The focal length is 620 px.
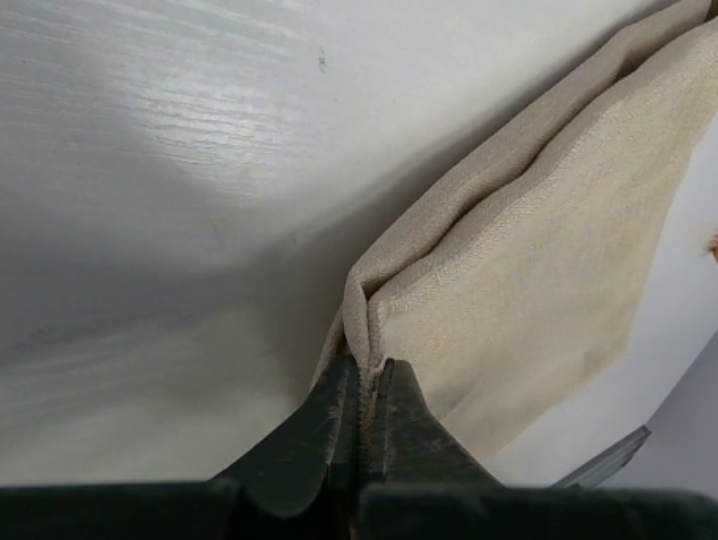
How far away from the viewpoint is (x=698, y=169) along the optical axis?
320 mm

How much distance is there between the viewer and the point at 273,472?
0.261 feet

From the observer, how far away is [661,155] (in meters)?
0.236

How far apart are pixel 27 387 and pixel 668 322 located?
49.4 centimetres

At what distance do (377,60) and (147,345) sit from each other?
8.2 cm

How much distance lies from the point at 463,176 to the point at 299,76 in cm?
6.1

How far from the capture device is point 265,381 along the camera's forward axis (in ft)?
0.594

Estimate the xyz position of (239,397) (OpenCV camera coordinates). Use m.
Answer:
(-0.034, 0.036, 0.177)

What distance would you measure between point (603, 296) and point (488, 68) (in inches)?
7.34

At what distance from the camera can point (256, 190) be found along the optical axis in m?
0.138

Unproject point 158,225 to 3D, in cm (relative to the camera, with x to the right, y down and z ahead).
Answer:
(-4.0, -0.9, 12.7)

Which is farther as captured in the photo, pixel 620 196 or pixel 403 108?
pixel 620 196

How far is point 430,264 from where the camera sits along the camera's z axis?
171 mm

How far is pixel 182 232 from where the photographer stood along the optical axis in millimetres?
131

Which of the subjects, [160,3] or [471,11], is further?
[471,11]

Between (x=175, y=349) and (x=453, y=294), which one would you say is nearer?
(x=175, y=349)

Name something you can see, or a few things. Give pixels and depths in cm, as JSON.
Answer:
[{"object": "folded napkin", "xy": [567, 229], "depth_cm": 22.5}]

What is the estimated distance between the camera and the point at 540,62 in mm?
176
